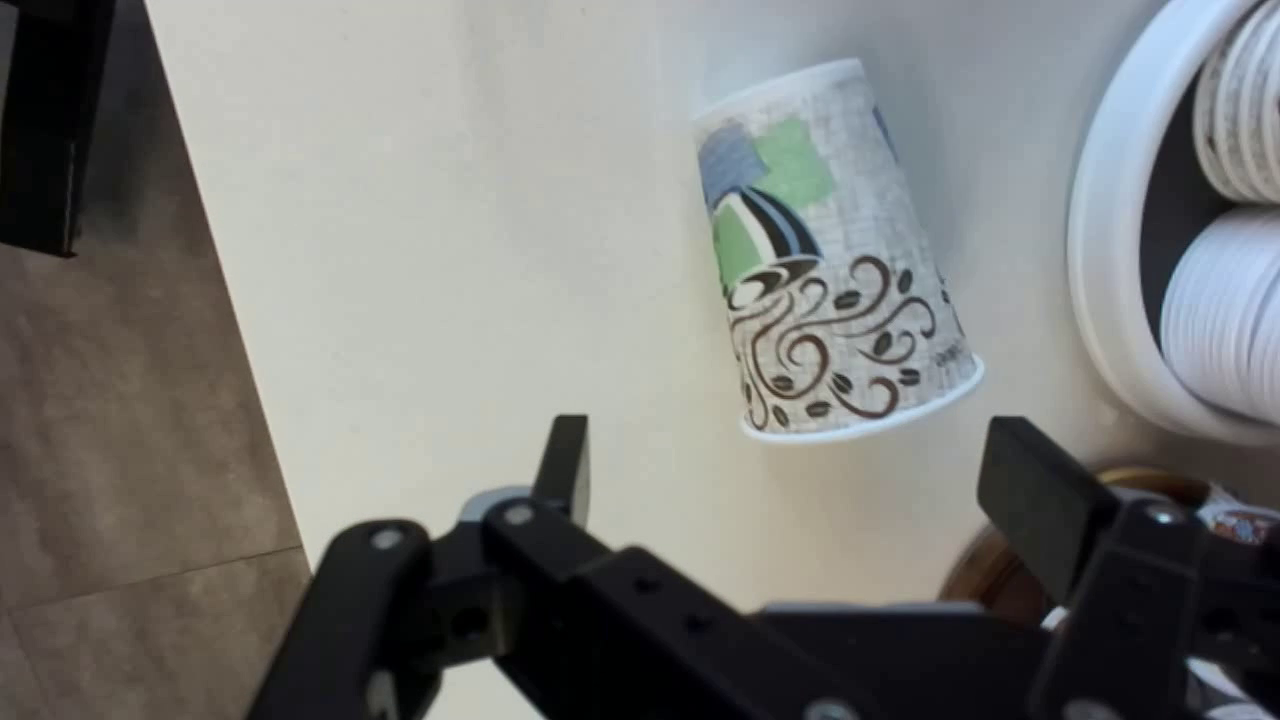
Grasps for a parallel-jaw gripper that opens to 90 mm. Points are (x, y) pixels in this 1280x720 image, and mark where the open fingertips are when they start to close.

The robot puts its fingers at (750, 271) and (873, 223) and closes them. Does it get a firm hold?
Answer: No

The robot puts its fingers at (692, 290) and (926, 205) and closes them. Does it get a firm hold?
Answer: Yes

